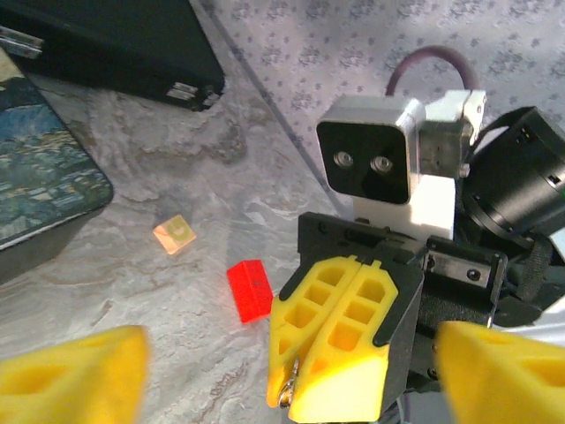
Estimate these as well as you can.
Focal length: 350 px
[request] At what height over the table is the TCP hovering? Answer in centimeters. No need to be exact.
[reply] 21
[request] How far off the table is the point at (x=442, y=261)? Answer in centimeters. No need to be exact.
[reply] 23
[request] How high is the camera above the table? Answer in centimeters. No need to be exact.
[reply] 27
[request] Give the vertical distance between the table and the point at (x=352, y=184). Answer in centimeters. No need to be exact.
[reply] 22
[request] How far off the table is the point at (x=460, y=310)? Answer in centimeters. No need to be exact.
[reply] 23
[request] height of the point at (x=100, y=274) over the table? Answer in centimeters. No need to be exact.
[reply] 0
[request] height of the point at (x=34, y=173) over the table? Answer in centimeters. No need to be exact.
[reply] 9
